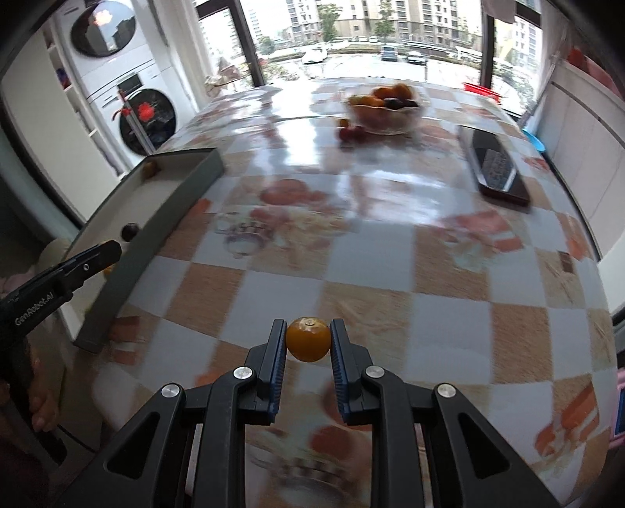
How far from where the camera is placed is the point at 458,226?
0.593 ft

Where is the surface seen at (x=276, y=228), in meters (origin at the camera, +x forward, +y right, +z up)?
(0.215, -0.027, 0.035)

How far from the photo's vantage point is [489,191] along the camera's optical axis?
0.625ft

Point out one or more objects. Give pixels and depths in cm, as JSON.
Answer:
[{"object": "tray", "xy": [156, 234], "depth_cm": 22.4}]

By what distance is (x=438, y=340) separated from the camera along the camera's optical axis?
137mm

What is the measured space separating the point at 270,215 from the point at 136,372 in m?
0.196

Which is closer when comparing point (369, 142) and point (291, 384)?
point (291, 384)

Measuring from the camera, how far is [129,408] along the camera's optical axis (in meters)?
0.140

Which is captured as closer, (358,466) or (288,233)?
(358,466)

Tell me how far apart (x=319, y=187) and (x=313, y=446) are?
0.224m

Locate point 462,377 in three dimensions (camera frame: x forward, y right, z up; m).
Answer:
(0.120, 0.101, -0.071)

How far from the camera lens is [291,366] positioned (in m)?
0.147

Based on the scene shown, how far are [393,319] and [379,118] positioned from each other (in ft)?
0.813

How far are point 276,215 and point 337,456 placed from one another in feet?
0.667

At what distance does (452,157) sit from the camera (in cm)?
23.5

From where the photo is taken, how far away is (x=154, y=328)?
0.180 metres

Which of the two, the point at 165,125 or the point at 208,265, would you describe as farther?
the point at 165,125

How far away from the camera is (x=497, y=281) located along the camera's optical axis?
0.483 ft
